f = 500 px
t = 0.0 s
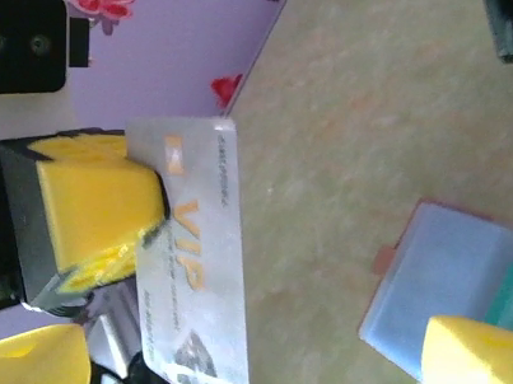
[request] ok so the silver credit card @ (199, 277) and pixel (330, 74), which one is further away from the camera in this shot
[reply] pixel (330, 74)
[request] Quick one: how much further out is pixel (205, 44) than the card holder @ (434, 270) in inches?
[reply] 17.4
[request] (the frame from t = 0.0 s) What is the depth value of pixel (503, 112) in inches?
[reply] 12.5
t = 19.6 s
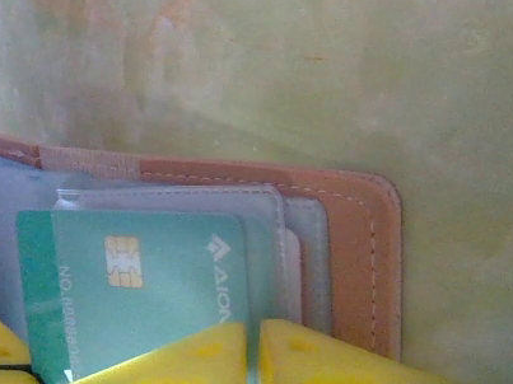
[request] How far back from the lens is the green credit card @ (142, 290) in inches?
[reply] 4.1
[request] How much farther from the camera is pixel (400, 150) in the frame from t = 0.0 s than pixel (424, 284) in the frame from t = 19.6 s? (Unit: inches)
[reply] 11.9
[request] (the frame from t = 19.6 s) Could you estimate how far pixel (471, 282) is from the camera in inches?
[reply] 2.9
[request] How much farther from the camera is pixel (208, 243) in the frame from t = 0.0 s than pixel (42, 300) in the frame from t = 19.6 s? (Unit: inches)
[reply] 1.0
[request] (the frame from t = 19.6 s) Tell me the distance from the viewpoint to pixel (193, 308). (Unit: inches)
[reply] 4.0
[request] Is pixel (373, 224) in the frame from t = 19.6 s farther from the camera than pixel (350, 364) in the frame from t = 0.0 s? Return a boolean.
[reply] False
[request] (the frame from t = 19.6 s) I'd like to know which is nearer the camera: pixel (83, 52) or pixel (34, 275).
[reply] pixel (34, 275)
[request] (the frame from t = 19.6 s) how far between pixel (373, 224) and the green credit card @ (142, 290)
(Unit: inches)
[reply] 2.0
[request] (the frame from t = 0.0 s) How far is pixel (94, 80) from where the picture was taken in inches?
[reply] 27.0
